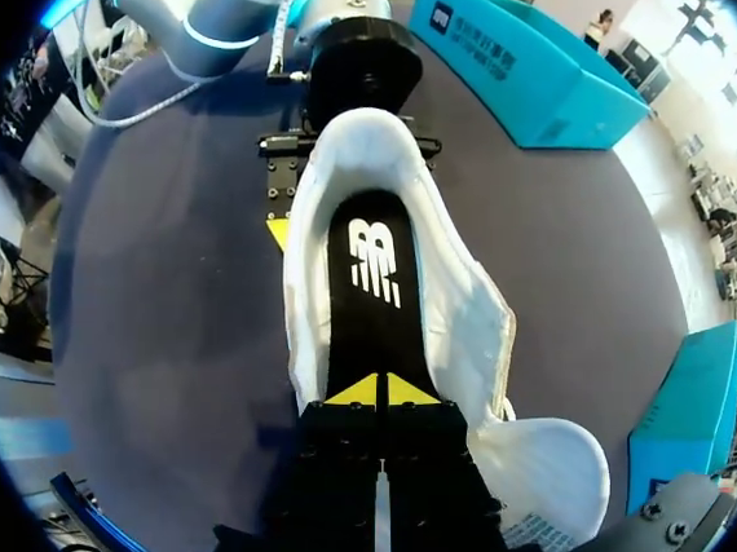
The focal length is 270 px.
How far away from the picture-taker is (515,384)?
19.2 cm

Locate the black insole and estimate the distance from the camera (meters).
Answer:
[369,282], 0.167 meters

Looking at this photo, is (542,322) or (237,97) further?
(237,97)

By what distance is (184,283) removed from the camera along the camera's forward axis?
0.622 ft

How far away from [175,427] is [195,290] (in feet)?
0.383

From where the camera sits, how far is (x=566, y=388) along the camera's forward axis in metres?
0.193

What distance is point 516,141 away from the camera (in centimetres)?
27.6

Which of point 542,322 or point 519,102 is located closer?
point 542,322

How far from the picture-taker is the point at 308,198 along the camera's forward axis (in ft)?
0.410

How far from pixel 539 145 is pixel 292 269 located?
0.343 metres

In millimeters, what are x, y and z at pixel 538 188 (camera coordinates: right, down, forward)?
(196, -103, 260)

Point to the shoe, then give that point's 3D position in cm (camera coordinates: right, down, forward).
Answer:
(463, 332), at (4.6, 2.8, 12.5)

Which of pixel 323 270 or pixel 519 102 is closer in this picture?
pixel 323 270

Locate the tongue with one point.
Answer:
(547, 476)

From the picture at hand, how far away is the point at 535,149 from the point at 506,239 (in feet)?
0.558

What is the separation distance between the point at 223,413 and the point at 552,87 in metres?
0.433

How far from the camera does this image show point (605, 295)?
0.749ft

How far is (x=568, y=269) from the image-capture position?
0.231 m

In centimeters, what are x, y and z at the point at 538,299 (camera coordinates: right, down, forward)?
(15.7, 2.2, 21.7)

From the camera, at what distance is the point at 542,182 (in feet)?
0.866
